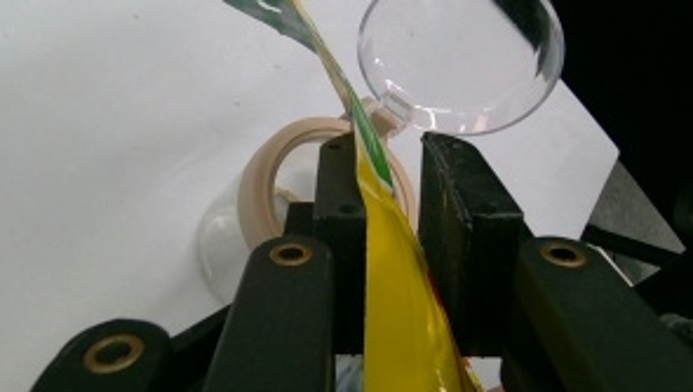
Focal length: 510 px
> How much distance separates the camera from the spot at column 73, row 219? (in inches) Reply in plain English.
The spot at column 73, row 219 has a depth from the camera of 9.8 inches.
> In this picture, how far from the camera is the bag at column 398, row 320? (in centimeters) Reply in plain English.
The camera sees the bag at column 398, row 320 at a depth of 8.2 centimeters.
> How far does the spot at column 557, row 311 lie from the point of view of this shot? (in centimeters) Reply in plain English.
Relative to the camera, the spot at column 557, row 311 sits at a depth of 6.5 centimeters.
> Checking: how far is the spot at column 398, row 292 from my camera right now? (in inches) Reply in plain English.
The spot at column 398, row 292 sits 3.3 inches from the camera.
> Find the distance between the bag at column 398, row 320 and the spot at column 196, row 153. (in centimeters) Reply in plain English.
Going straight from the bag at column 398, row 320 to the spot at column 196, row 153 covers 23.2 centimeters.
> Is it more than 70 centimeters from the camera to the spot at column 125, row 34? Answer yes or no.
No.
